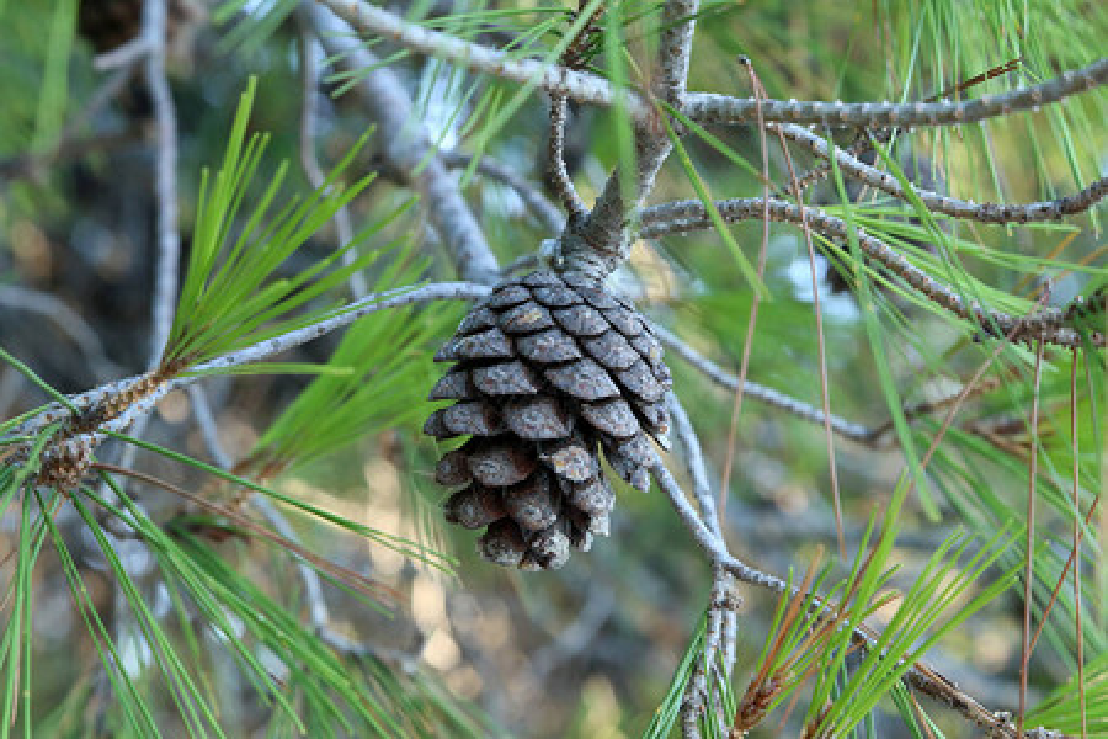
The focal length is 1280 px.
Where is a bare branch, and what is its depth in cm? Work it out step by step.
Location: (875, 252)
Edge pixels: (648, 208), (1101, 346)
Span in pixels = sqrt((1101 - 648)^2 + (346 - 208)^2) = 474 px
Physical span ≈ 11.0 cm
Distance from the camera = focal length * physical span / span in pixels = 1280 * 11.0 / 474 = 29.7 cm
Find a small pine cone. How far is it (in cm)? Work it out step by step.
Location: (547, 415)
Edge pixels: (510, 565), (579, 277)
Span in pixels = sqrt((579 - 510)^2 + (565 - 277)^2) = 296 px
Physical span ≈ 7.4 cm
Distance from the camera = focal length * physical span / span in pixels = 1280 * 7.4 / 296 = 32.0 cm
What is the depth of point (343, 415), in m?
0.416
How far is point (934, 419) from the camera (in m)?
0.455
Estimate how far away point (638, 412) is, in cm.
32.1
